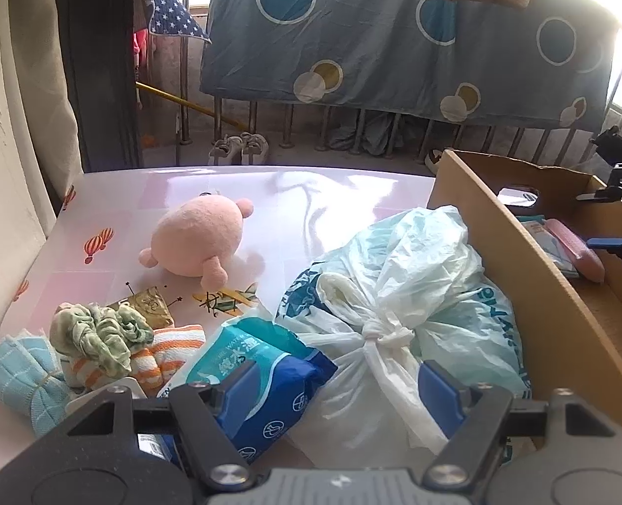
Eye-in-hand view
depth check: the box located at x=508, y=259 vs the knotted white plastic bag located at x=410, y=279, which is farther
The box.
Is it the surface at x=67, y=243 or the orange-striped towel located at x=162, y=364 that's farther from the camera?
The surface at x=67, y=243.
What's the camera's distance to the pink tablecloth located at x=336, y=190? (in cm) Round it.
53 cm.
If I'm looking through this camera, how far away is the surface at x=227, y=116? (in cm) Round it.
148 cm.
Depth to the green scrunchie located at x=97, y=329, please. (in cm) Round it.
24 cm.
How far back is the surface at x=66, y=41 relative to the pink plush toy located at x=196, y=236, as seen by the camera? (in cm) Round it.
9 cm.
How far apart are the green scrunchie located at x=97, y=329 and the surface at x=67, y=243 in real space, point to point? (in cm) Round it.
26 cm.
